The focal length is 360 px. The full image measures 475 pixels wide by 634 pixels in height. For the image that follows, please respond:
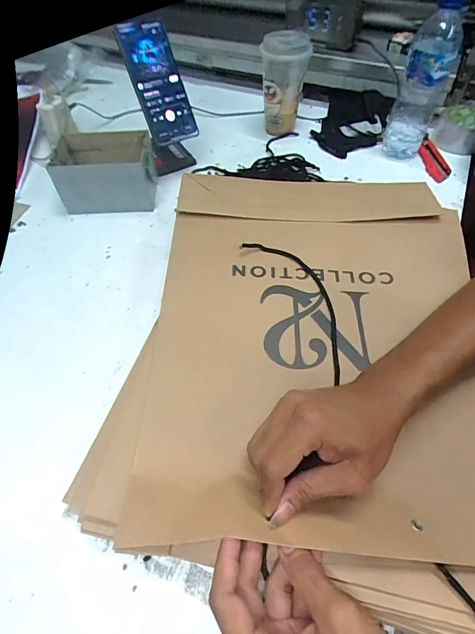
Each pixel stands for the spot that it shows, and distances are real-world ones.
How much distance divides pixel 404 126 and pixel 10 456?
0.74 meters

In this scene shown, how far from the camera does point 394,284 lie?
1.330ft

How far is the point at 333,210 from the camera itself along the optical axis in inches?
17.93

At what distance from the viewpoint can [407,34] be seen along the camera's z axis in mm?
691

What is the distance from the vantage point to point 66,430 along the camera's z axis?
0.37m

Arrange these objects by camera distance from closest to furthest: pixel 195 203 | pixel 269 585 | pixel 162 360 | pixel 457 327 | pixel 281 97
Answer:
pixel 269 585 < pixel 457 327 < pixel 162 360 < pixel 195 203 < pixel 281 97

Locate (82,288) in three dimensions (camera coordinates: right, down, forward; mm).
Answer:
(-211, -39, 489)

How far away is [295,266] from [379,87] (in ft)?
1.73

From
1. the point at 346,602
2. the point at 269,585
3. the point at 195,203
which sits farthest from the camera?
the point at 195,203

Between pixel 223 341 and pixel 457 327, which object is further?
pixel 223 341

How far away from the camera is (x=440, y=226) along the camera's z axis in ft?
1.46

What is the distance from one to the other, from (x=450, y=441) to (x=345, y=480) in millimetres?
125

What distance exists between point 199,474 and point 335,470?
111 mm

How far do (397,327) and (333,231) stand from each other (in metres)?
0.15

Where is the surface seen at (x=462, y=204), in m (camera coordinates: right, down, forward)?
(0.360, -0.181, 0.578)

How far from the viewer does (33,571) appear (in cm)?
30.2

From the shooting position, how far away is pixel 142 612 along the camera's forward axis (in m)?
0.28

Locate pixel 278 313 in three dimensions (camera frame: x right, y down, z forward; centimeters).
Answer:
(4.4, -0.4, 38.2)

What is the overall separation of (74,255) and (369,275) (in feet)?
1.34

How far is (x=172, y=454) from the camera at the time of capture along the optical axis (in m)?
0.31

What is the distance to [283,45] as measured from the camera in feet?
2.08

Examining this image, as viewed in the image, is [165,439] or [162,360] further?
[162,360]

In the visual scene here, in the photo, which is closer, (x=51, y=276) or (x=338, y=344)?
(x=338, y=344)
